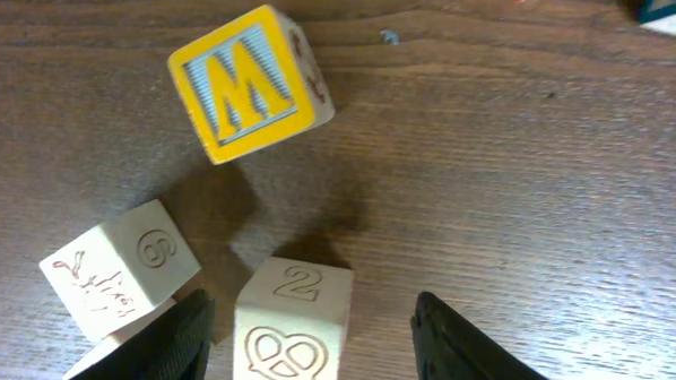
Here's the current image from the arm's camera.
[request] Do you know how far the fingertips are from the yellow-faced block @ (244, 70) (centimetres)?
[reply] roughly 6.3 centimetres
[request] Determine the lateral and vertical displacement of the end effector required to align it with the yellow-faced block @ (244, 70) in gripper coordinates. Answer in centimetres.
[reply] The gripper should go 1.6 centimetres left and 5.7 centimetres up.
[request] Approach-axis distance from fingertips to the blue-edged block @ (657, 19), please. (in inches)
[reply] Roughly 1.0 inches ahead of the tips.
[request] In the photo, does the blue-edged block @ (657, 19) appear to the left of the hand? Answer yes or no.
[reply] no
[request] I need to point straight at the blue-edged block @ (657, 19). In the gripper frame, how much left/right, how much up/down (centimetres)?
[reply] To center the blue-edged block @ (657, 19) on the tool axis, the gripper moves 8.5 centimetres right and 6.9 centimetres up.
